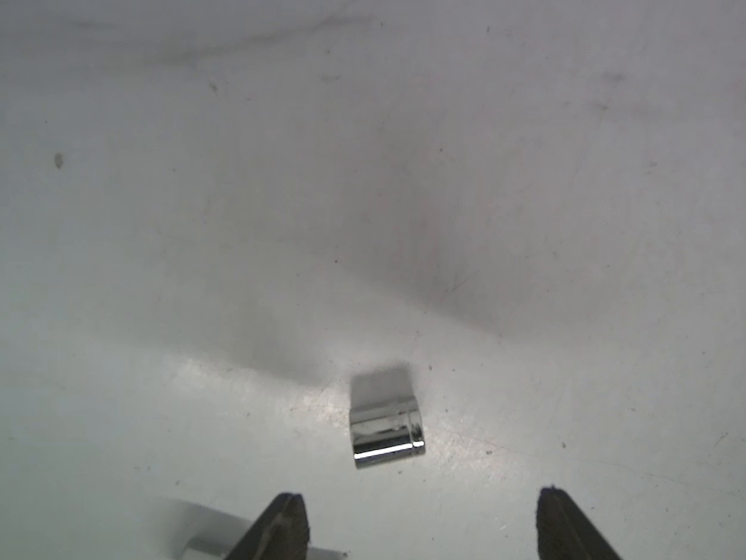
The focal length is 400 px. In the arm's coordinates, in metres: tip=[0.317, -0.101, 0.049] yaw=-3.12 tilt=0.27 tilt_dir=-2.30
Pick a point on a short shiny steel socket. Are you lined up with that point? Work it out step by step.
Short shiny steel socket: pixel (385, 425)
Going straight down, the gripper lands at: (388, 432)
Error right in the picture ≈ -0.001 m
Error up in the picture ≈ 0.001 m
Picture right, in the arm's axes = (cos(yaw), sin(yaw)) = (cos(-3.12), sin(-3.12)) = (-1.000, -0.022)
Picture up, in the arm's axes = (-sin(yaw), cos(yaw)) = (0.022, -1.000)
Move = error right * picture right + error up * picture up = -0.001 * (-1.000, -0.022) + 0.001 * (0.022, -1.000) = (0.001, -0.001) m
Goal = tip + move = (0.317, -0.101) + (0.001, -0.001) = (0.318, -0.102) m
Length of the move = sqrt(0.001^2 + (-0.001)^2) = 0.001 m
Lined up (within 0.02 m)? 0.001 < 0.02, so yes
